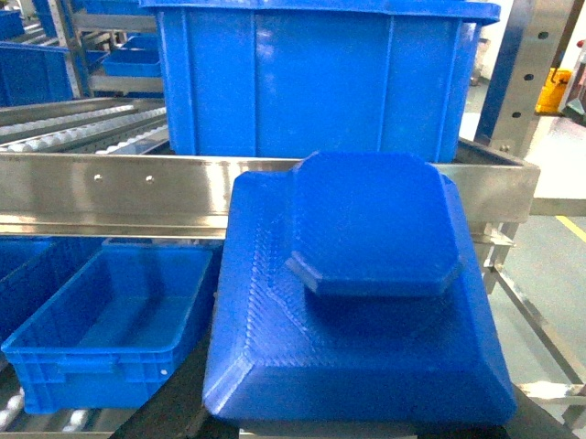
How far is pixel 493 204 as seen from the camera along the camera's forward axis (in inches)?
17.21

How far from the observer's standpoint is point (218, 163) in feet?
1.30

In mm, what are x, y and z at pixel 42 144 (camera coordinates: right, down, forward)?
(-433, -142, 615)

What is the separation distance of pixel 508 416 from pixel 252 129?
0.38 m

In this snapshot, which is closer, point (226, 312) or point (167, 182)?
point (226, 312)

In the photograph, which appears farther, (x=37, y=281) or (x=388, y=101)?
(x=37, y=281)

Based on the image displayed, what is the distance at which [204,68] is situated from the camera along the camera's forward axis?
375 mm

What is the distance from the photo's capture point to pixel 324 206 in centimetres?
6.2

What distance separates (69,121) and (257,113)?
718 millimetres

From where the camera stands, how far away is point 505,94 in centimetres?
50.2

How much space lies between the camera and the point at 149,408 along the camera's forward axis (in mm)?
64

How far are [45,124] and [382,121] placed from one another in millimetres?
800

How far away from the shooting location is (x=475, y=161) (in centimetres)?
49.7

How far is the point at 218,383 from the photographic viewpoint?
0.192ft

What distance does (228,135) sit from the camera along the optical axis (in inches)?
15.94

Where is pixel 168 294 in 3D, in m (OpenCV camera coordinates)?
(-0.396, 0.195, 1.096)

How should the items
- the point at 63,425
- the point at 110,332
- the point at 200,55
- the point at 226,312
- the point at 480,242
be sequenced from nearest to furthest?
the point at 226,312, the point at 200,55, the point at 480,242, the point at 63,425, the point at 110,332

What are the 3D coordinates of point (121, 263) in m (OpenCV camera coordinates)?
(-0.519, 0.102, 1.062)

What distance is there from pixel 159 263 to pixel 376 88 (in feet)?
2.88

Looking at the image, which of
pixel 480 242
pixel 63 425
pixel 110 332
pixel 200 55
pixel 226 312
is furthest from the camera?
pixel 110 332

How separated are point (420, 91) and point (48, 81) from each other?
3.716 ft

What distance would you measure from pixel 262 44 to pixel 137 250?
85.1cm

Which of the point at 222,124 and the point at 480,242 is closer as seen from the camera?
the point at 222,124
